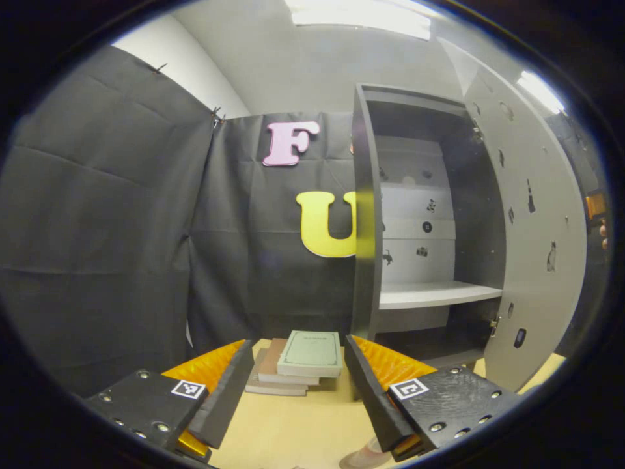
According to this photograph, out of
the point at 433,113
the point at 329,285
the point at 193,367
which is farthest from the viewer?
the point at 329,285

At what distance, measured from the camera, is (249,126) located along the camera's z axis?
1090 millimetres

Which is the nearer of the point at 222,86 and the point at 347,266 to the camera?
the point at 347,266

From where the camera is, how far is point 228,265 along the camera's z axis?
0.934 metres

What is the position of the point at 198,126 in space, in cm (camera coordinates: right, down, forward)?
(-69.1, -77.6, 98.8)

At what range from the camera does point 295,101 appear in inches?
93.06

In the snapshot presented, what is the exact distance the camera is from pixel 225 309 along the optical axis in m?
0.907

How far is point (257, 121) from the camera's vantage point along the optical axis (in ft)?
3.600

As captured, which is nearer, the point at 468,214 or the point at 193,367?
the point at 193,367

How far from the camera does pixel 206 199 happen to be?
38.80 inches

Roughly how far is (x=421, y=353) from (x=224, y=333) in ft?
2.968

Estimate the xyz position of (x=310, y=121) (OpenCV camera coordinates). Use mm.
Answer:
(3, -772, 1084)

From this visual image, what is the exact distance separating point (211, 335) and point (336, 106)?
125.14 inches

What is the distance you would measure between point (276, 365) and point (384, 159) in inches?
35.44

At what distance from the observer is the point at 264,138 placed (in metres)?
1.060

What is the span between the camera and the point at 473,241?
0.540 metres

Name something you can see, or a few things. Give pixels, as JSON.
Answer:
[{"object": "cabinet door", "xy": [534, 247]}]

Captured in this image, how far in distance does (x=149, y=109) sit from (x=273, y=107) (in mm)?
2454
